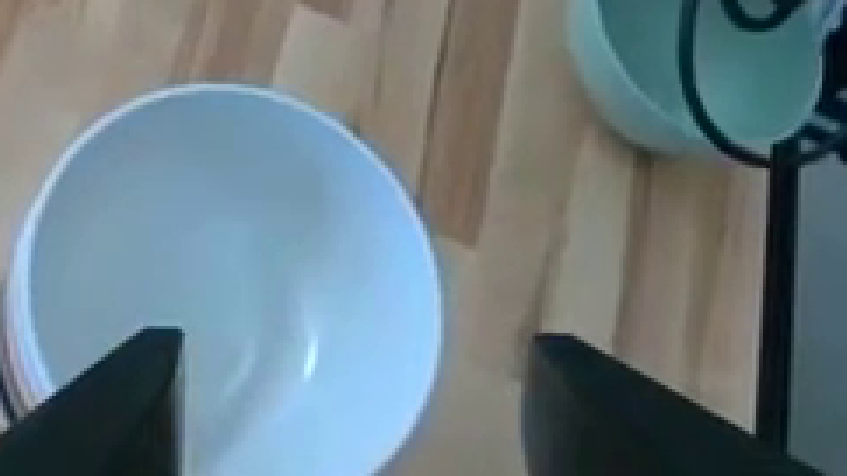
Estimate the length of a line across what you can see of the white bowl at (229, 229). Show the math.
Real size ≈ 15.3 cm
Edges: (42, 188), (415, 423)
Apparent size = √((415 − 42)² + (423 − 188)²) = 441 px
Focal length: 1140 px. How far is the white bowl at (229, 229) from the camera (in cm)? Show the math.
Distance from the camera = focal length × real size ÷ apparent size = 1140 × 15.3 ÷ 441 = 39.6 cm
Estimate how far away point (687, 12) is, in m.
0.566
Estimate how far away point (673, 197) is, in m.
0.679
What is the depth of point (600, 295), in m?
0.637
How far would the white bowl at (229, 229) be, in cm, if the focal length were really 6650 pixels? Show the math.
Distance from the camera = focal length × real size ÷ apparent size = 6650 × 15.3 ÷ 441 = 230.7 cm
